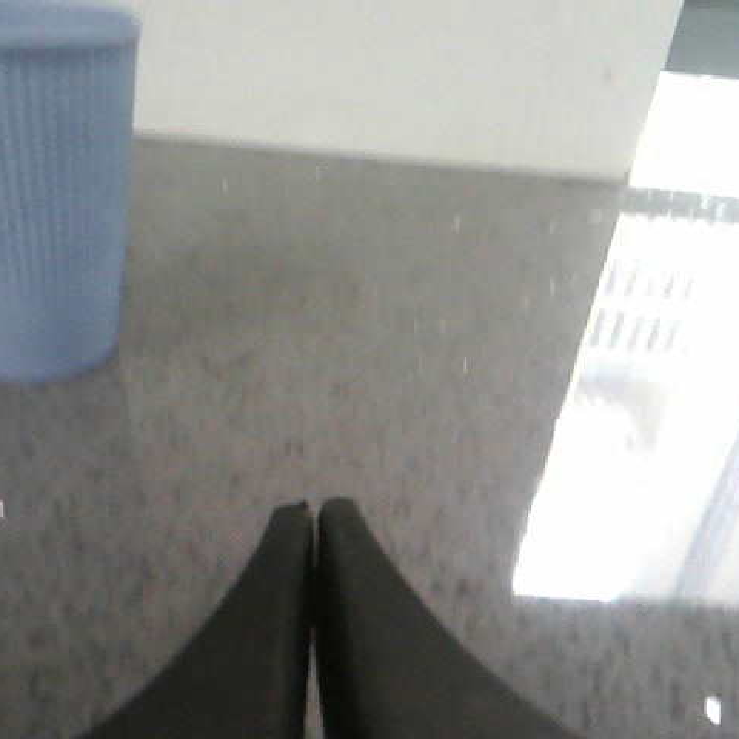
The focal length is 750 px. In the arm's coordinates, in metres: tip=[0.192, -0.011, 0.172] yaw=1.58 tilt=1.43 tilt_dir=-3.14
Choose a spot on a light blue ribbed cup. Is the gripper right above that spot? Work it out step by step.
Light blue ribbed cup: pixel (5, 99)
Spot straight below the gripper: below the picture
Error right in the picture ~ -0.087 m
Error up in the picture ~ 0.128 m
Picture right, in the arm's axes = (cos(yaw), sin(yaw)) = (cos(1.58), sin(1.58)) = (-0.009, 1.000)
Picture up, in the arm's axes = (-sin(yaw), cos(yaw)) = (-1.000, -0.009)
Move = error right * picture right + error up * picture up = -0.087 * (-0.009, 1.000) + 0.128 * (-1.000, -0.009) = (-0.127, -0.088) m
New position = tip + move = (0.192, -0.011) + (-0.127, -0.088) = (0.065, -0.099) m
Length of the move = sqrt((-0.127)**2 + (-0.088)**2) = 0.155 m
Lined up (within 0.02 m)? 0.155 >= 0.02, so no
